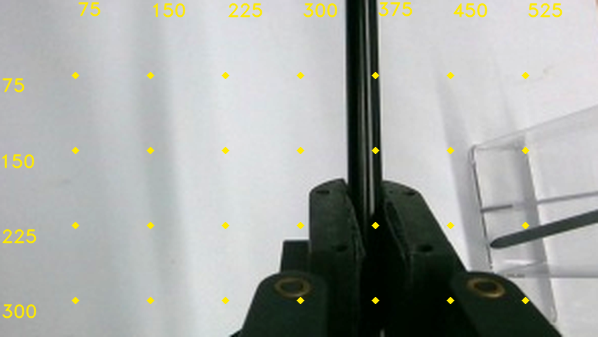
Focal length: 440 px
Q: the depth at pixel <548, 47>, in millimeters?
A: 344 millimetres.
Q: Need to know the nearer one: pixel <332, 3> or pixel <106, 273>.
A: Pixel <106, 273>.
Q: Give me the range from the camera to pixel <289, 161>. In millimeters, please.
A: 224 millimetres.
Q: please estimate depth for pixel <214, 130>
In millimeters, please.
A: 210 millimetres.
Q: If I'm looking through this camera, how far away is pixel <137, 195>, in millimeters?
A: 189 millimetres.
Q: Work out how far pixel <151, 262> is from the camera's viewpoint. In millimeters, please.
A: 186 millimetres.
